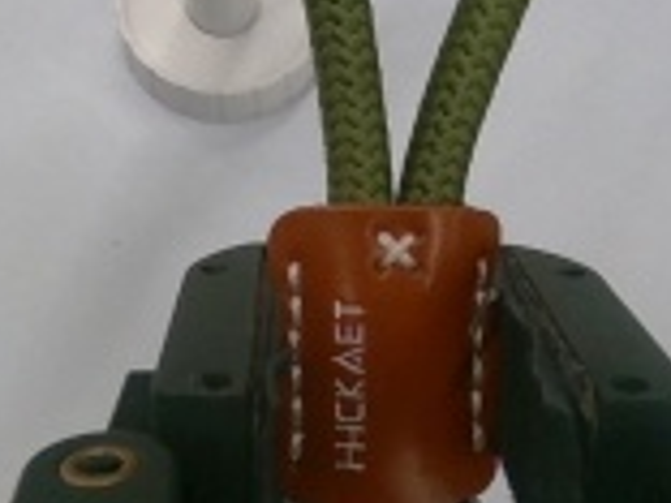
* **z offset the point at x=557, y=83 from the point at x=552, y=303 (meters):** 0.183
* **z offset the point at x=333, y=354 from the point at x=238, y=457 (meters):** 0.026
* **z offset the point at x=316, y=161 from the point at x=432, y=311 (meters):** 0.160
